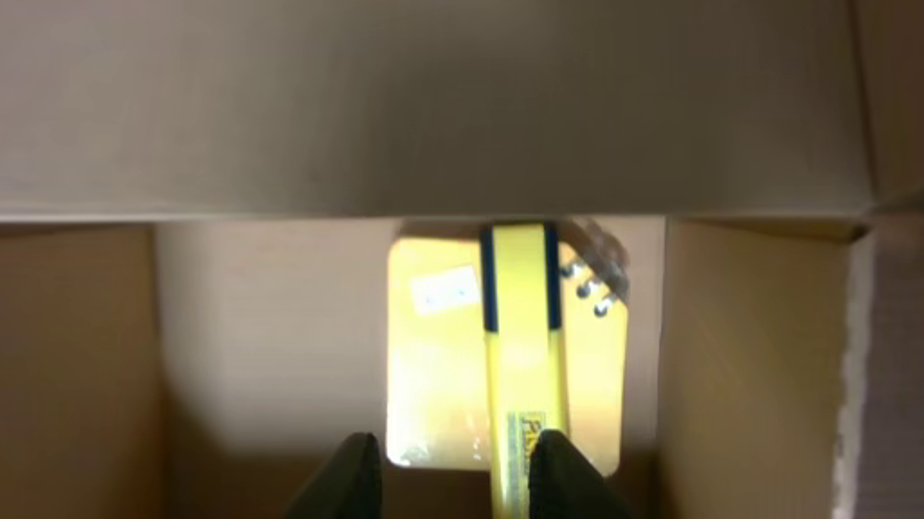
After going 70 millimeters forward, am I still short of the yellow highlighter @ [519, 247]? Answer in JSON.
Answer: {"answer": true}
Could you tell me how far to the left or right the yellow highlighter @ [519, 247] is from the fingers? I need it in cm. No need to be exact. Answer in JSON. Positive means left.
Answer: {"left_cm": -2}
